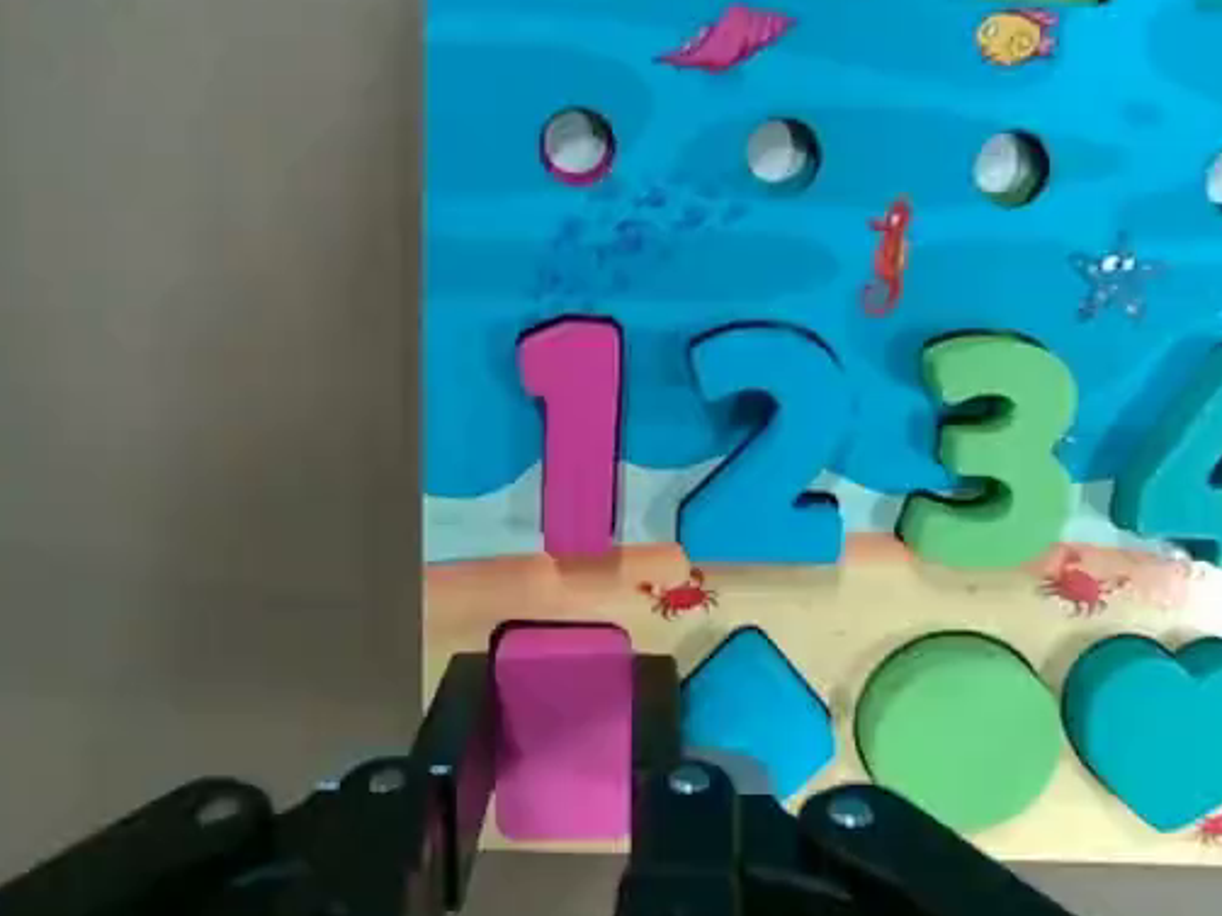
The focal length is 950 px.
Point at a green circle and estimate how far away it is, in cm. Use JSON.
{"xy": [960, 732], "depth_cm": 16.0}
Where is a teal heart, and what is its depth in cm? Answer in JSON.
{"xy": [1177, 732], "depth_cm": 16.0}
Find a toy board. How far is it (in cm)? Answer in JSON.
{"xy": [907, 229], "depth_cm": 14.9}
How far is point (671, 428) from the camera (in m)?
0.154
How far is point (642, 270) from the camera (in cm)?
15.0
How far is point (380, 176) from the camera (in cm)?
15.1
